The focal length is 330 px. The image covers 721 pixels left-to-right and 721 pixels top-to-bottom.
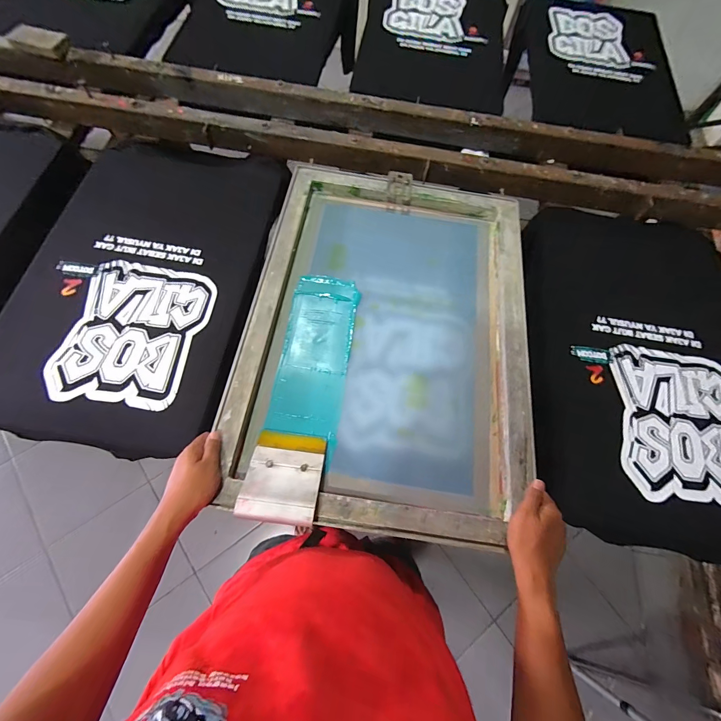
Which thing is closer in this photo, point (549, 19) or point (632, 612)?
point (549, 19)

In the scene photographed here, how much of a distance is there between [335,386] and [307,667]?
1.177 ft

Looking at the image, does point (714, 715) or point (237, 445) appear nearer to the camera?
point (237, 445)

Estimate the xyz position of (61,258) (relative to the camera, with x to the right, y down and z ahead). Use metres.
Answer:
(-0.573, -0.194, 0.634)

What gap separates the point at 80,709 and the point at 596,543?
1713 millimetres

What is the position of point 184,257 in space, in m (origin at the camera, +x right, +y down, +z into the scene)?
(-0.340, -0.198, 0.641)

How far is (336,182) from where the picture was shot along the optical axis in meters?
0.695

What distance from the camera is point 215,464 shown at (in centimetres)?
44.2

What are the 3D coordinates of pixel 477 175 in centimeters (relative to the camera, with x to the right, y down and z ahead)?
(25.6, -40.4, 73.3)

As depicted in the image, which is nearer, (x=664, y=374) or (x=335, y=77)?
(x=664, y=374)

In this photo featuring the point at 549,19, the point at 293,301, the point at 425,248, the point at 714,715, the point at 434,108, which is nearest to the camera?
the point at 293,301

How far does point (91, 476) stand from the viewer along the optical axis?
130.1cm

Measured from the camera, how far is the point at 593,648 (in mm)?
1258

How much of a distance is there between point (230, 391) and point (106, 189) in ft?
1.859

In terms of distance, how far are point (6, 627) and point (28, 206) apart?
1.480m

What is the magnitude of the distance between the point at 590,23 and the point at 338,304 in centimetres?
120.2

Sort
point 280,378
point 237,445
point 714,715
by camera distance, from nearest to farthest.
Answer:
point 237,445 < point 280,378 < point 714,715

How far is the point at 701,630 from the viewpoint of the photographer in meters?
1.205

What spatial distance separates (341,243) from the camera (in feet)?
2.168

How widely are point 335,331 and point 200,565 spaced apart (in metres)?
1.152

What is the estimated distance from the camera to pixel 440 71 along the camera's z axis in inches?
37.26

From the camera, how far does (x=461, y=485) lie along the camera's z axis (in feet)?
1.604

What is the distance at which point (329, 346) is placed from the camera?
1.897ft
